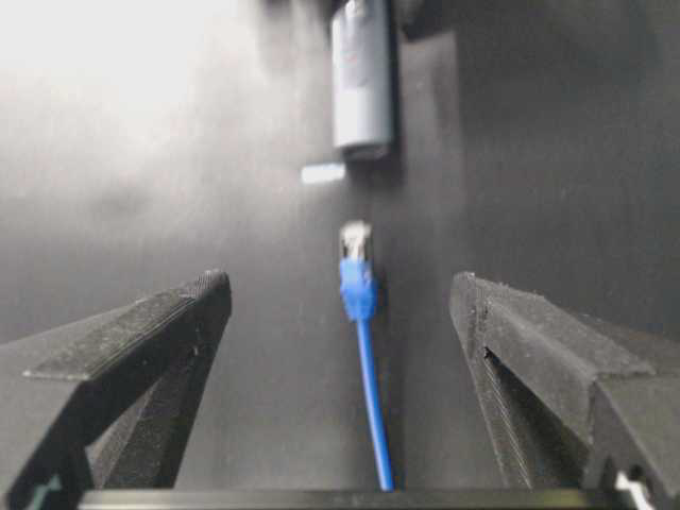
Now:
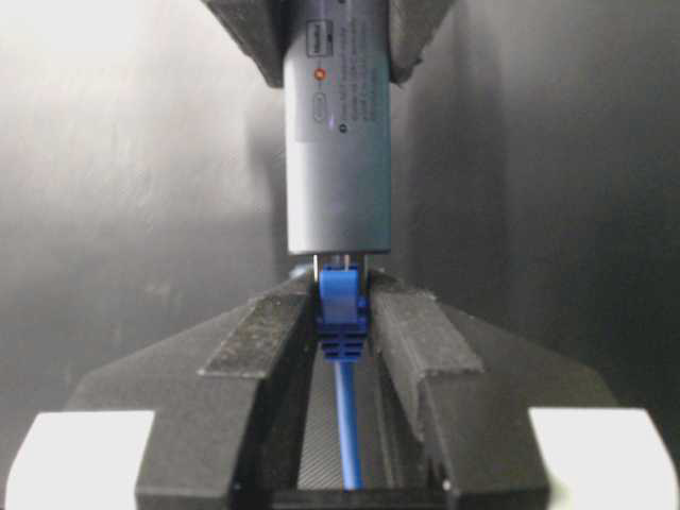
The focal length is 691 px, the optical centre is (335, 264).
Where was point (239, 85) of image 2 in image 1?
[229, 48]
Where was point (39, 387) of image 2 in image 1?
[76, 261]
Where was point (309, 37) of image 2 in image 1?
out of view
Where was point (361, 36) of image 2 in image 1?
out of view
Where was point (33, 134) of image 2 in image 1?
[78, 82]
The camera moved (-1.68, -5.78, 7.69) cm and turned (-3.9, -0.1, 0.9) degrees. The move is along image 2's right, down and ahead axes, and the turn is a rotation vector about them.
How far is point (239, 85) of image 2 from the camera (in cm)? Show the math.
Same point in image 1: (229, 48)
Lens distortion: small
With the camera's turn undone = (229, 48) rotated by (3.9, 0.1, -0.9) degrees = (224, -3)
Disparity in y = -3 - 85 = -88 px
Pixels from centre = -3 - 264 = -267 px
Depth = (focal length * move down - pixels from centre * move ahead) / disparity = (691 * (-5.78) - (-267) * 7.69) / (-88) = (-3993.98 - (-2053.23)) / (-88) = -1940.75 / (-88) = 22.1 cm
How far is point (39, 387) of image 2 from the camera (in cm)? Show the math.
Same point in image 1: (76, 261)
Lens distortion: small
With the camera's turn undone = (76, 261) rotated by (3.9, 0.1, -0.9) degrees = (76, 218)
Disparity in y = 218 - 387 = -169 px
Pixels from centre = 218 - 264 = -46 px
Depth = (focal length * move down - pixels from centre * move ahead) / disparity = (691 * (-5.78) - (-46) * 7.69) / (-169) = (-3993.98 - (-353.74)) / (-169) = -3640.24 / (-169) = 21.5 cm
